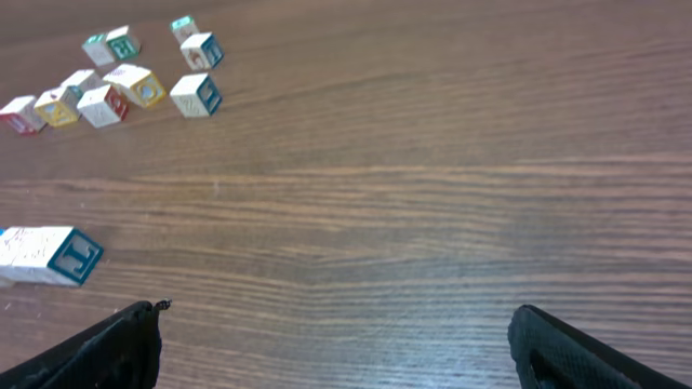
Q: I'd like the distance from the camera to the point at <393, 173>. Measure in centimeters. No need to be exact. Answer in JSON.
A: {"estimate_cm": 25}
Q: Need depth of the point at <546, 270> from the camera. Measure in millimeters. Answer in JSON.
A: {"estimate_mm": 179}
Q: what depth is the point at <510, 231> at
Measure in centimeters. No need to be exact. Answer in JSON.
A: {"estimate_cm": 20}
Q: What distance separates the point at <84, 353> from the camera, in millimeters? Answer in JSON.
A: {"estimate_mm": 68}
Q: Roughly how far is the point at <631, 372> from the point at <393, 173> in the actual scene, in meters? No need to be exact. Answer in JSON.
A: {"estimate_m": 0.19}
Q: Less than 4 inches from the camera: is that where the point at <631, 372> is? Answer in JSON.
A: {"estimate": true}
